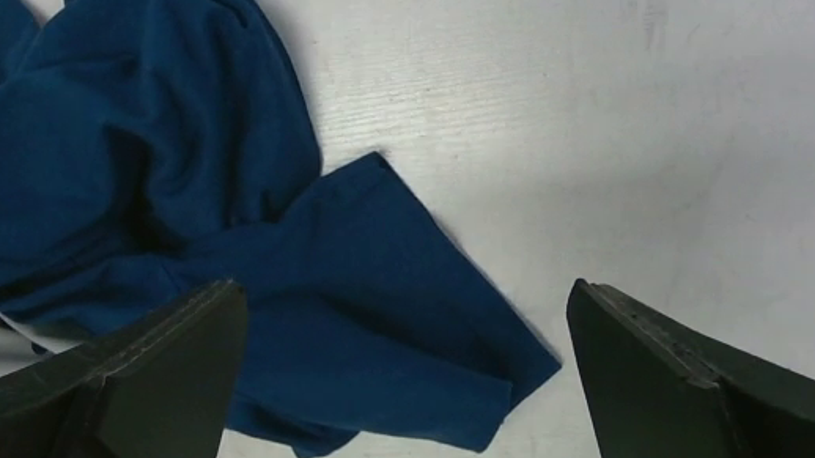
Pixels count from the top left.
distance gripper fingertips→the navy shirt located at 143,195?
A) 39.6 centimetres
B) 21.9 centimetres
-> B
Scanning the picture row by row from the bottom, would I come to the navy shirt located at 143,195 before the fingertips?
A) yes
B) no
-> B
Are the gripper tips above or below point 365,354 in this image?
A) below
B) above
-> B
